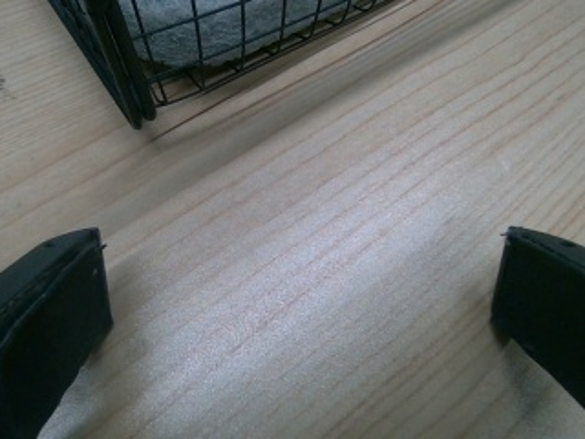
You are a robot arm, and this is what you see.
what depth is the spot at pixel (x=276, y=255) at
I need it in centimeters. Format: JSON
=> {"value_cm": 10.5}
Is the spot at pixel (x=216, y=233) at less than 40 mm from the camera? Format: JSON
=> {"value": false}
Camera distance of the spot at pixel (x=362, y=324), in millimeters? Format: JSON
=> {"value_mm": 98}
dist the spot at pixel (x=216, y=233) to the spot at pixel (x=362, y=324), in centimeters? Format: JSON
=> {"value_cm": 4.4}
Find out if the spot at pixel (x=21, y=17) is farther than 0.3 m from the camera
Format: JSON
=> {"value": false}
